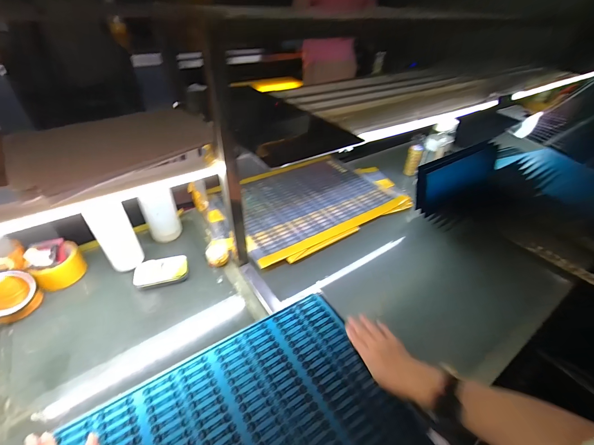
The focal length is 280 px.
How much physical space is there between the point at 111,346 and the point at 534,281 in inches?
51.46

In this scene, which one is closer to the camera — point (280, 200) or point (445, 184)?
point (445, 184)

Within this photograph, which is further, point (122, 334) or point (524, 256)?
point (524, 256)

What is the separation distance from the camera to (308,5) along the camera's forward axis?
1.258m

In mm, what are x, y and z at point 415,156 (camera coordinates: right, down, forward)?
(424, -236, 1014)

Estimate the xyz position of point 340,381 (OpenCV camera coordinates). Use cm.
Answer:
(7.7, 28.5, 50.7)

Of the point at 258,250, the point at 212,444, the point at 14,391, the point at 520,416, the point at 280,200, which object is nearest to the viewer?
the point at 520,416

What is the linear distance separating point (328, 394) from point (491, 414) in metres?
0.241

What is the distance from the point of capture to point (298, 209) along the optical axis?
900 millimetres

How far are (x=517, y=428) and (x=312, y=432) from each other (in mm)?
287

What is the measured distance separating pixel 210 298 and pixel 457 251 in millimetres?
765

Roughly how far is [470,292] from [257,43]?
169.4 cm

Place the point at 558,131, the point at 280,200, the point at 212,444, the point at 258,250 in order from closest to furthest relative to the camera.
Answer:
the point at 212,444 → the point at 258,250 → the point at 280,200 → the point at 558,131

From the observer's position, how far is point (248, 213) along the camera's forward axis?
0.857 metres

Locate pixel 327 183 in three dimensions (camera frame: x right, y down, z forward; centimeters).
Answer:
(10.7, -13.8, 100.4)

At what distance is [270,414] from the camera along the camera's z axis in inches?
18.36

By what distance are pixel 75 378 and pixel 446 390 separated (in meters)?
0.608

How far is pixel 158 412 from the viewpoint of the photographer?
45.8cm

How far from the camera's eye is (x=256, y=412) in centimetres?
46.7

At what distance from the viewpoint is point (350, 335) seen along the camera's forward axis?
0.571 m

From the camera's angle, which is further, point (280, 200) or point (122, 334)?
point (280, 200)

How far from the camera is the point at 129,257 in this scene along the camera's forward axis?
26.04 inches

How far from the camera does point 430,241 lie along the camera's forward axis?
0.897 metres
